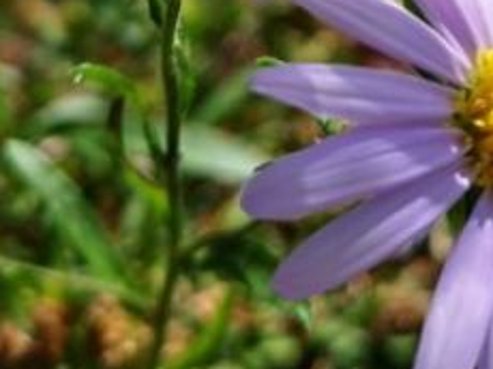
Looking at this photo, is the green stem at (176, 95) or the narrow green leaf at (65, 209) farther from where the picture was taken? My answer is the narrow green leaf.
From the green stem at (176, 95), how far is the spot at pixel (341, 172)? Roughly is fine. Roughly 0.01 m in a straight line.
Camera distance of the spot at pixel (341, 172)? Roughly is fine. Depth: 0.11 m.
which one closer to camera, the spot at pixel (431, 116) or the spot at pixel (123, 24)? The closer one is the spot at pixel (431, 116).
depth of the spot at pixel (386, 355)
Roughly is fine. Roughly 0.16 m from the viewpoint.
